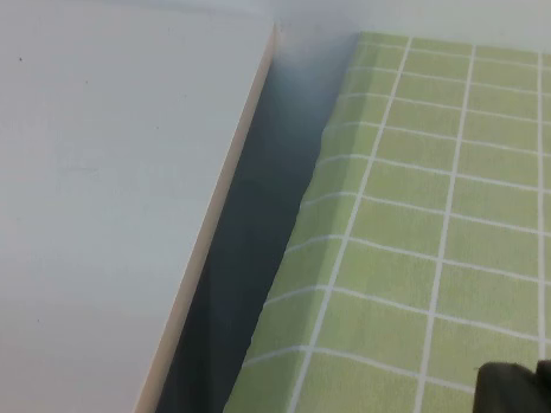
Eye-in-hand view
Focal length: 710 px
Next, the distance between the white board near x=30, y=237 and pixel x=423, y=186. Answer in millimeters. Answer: roughly 222 mm
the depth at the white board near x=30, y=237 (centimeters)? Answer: About 39.2 cm from the camera.
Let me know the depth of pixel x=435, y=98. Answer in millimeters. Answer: Estimated at 493 mm.
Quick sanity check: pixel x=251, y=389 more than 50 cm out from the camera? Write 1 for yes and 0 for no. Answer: 0
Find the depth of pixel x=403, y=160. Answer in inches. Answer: Roughly 17.0 in.
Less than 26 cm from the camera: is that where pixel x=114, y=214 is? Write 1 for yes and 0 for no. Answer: 0
